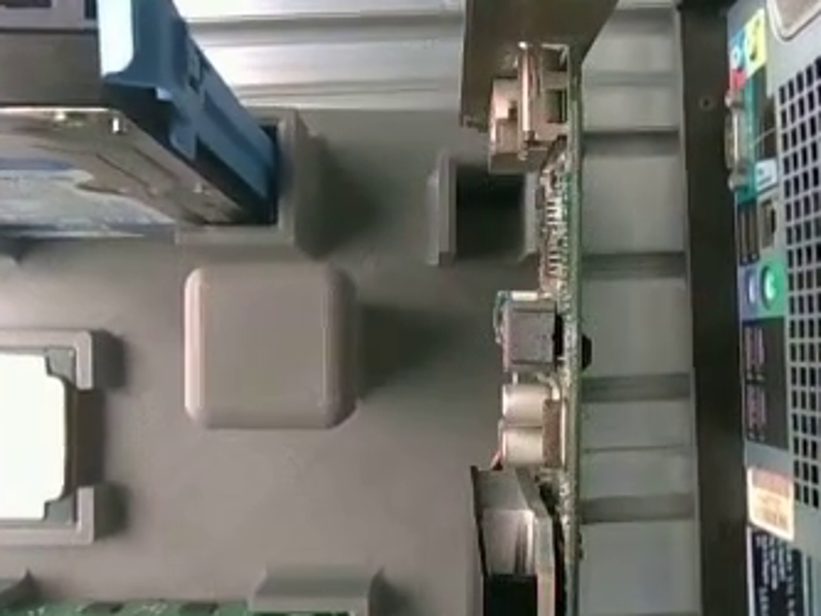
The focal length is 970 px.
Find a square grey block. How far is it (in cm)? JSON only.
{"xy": [267, 328], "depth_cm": 17.0}
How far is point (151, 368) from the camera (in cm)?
30.7
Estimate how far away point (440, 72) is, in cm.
31.4
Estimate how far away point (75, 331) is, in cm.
29.9
